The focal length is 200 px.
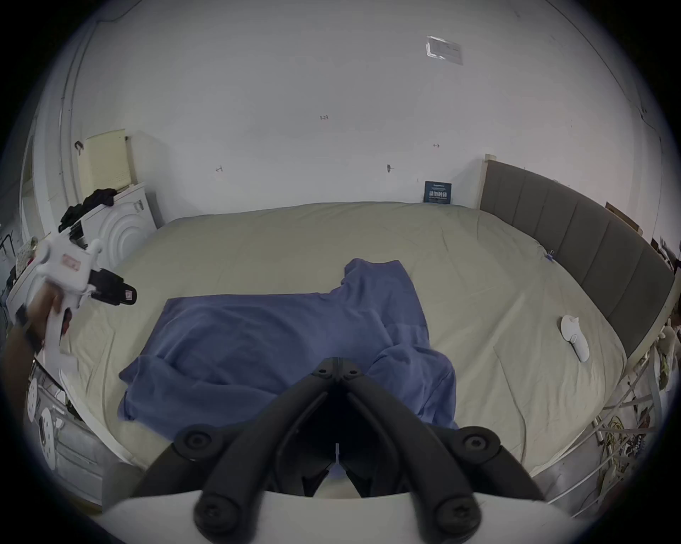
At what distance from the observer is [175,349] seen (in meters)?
0.268

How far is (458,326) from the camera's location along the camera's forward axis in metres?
0.348

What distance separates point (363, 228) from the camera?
0.715 m

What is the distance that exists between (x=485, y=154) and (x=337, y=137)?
882 millimetres

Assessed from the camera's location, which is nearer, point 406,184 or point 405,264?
point 405,264

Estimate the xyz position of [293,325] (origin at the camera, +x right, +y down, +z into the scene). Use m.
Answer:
(-0.083, 0.094, 0.342)

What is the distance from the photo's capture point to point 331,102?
30.71 inches

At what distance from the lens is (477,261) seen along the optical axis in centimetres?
51.7

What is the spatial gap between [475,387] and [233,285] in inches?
22.29

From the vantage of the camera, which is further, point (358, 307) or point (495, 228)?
point (495, 228)

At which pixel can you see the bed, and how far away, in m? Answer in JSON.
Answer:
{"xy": [479, 279], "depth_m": 0.450}

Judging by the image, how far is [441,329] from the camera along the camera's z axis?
1.138ft

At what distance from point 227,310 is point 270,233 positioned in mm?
414

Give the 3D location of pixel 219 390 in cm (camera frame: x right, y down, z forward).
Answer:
(-17.8, 17.3, 22.9)

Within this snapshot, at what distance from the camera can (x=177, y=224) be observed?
95.9 centimetres

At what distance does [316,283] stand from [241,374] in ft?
0.877

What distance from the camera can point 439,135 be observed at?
0.853m

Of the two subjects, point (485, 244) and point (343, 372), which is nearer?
point (343, 372)
